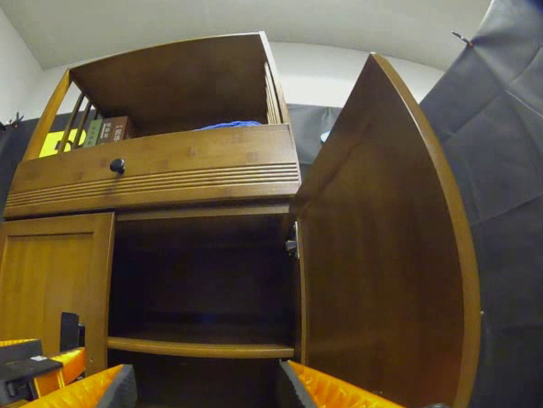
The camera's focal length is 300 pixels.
What is the depth value of the shelf at <201, 346>?
It's roughly 14.4in from the lens.
Let me know whether the spot at <281, 104> is farther from the camera than 10in. Reply YES or NO.
YES
What's the distance to the spot at <314, 261> from the camera position?
Roughly 12.2in from the viewpoint.
What depth would a depth sensor at the camera report for the spot at <341, 387>?
Close to 4.0in.
Is the spot at <38, 90> in front of the spot at <88, 157>, as seen from the camera? Reply YES or NO.
NO
Could you estimate how far the spot at <268, 161> is from the camera?
Maybe 17.5in.
Let me check the distance from the shelf at <201, 346> to the spot at <281, 104>.
The distance is about 18.7in.
